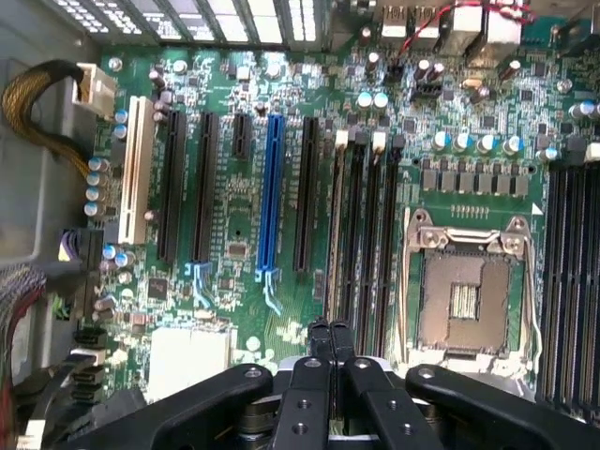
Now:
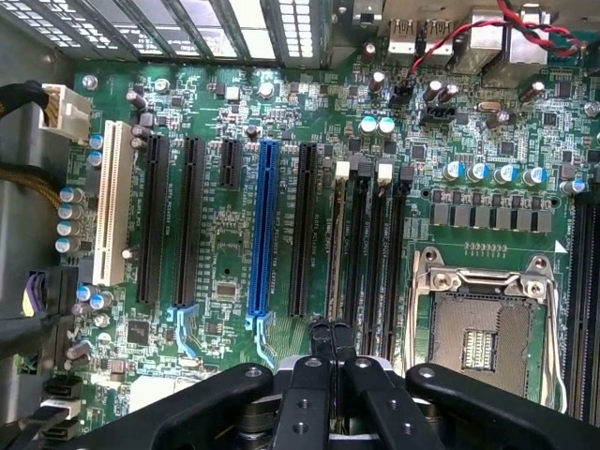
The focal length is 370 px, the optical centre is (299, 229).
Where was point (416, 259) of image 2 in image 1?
[407, 219]
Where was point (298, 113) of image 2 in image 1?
[302, 91]
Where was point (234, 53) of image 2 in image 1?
[246, 38]
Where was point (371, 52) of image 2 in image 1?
[367, 35]
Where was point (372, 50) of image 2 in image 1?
[368, 33]
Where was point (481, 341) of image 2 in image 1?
[466, 294]
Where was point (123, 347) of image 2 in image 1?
[144, 302]
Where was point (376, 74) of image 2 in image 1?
[371, 55]
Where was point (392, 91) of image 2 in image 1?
[385, 70]
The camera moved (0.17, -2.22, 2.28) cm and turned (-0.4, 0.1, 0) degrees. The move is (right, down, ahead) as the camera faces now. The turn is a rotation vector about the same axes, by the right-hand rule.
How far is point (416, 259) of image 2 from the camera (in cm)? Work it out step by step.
Match in image 1: (407, 219)
Lens distortion: small
Without the rotation = (407, 219) rotated by (0.4, -0.1, 0) degrees = (406, 216)
Parallax in y = 216 - 259 = -43 px
Pixels from centre = 216 - 229 = -13 px
Depth = (focal length × move down - pixels from centre × move ahead) / parallax = (370 × (-2.22) - (-13) × 2.28) / (-43) = (-821.4 - (-29.64)) / (-43) = -791.76 / (-43) = 18.4 cm
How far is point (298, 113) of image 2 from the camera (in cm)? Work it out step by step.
Match in image 1: (302, 91)
Lens distortion: small
Without the rotation = (302, 91) rotated by (0.4, -0.1, 0) degrees = (301, 88)
Parallax in y = 88 - 113 = -25 px
Pixels from centre = 88 - 229 = -141 px
Depth = (focal length × move down - pixels from centre × move ahead) / parallax = (370 × (-2.22) - (-141) × 2.28) / (-25) = (-821.4 - (-321.48)) / (-25) = -499.92 / (-25) = 20.0 cm
